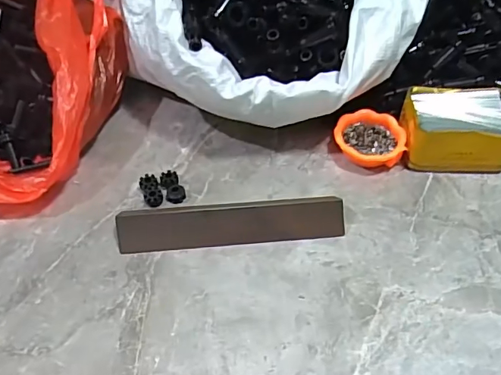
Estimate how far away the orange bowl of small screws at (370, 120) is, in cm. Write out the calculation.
Opposite edges: (333, 137), (406, 137)
Actual size ≈ 8.2 cm
Size in pixels = 406 - 333 = 73 px
Focal length ≈ 470 px
Distance = focal length * actual size / size in pixels = 470 * 8.2 / 73 = 52.8 cm
